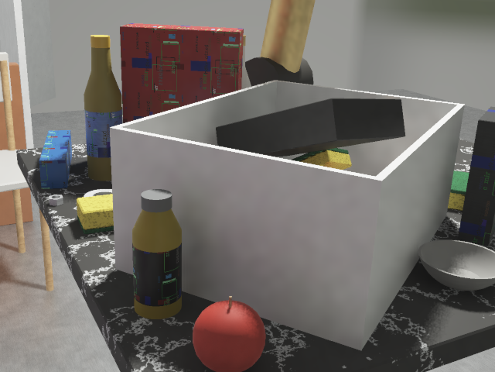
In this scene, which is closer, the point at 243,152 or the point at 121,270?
the point at 243,152

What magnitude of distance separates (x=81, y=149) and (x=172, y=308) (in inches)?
24.78

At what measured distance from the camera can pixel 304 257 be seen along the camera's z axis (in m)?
0.557

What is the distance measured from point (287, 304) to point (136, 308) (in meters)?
0.154

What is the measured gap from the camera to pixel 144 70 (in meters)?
0.944

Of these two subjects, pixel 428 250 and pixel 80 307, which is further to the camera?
pixel 80 307

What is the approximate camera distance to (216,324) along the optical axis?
0.493 metres

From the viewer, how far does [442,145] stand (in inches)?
28.70

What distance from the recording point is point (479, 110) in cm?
582.2

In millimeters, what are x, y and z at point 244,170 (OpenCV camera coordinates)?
(-3, -15, 562)

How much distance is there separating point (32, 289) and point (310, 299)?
1934mm

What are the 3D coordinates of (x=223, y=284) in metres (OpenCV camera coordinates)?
(-0.025, 0.102, 0.614)

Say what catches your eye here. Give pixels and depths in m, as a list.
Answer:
- nut (56, 200): 0.860 m
- box (315, 127): 0.646 m

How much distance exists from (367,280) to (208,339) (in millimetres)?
153

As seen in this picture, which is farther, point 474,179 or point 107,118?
point 107,118

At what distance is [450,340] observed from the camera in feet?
1.898

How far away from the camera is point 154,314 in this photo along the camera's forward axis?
59.0 cm

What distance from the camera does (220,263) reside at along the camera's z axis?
0.609 metres
